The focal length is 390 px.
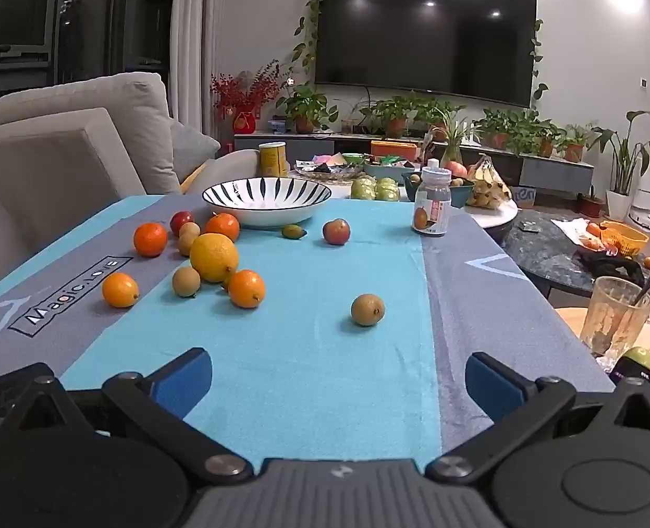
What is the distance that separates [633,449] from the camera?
0.046 meters

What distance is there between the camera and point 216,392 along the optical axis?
227 mm

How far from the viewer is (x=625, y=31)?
2.146m

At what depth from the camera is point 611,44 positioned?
87.39 inches

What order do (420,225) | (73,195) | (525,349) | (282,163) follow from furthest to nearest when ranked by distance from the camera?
(282,163), (73,195), (420,225), (525,349)

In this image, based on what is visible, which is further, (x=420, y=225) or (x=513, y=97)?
(x=513, y=97)

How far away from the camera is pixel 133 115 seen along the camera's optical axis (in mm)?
676

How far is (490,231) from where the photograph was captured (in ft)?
3.021

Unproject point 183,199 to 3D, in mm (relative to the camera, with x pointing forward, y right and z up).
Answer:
(610, -235, 107)

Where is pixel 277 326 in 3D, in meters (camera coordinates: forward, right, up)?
(0.299, -0.037, -0.048)

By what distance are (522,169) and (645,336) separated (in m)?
2.469

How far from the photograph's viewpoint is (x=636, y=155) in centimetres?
237.9

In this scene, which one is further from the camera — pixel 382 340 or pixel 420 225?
pixel 420 225

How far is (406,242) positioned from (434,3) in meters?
2.615

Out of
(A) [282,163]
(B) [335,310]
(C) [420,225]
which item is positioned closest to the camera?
(B) [335,310]

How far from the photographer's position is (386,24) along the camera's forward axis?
7.607ft

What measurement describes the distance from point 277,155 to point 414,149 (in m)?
0.548

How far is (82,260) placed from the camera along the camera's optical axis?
15.32 inches

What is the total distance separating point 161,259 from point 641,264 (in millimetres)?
1275

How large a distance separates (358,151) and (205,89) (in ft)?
3.782

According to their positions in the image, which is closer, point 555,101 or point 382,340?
point 382,340

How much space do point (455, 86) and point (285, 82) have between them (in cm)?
121.7

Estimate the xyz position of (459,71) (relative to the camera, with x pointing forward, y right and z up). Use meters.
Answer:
(2.437, 0.963, 1.393)
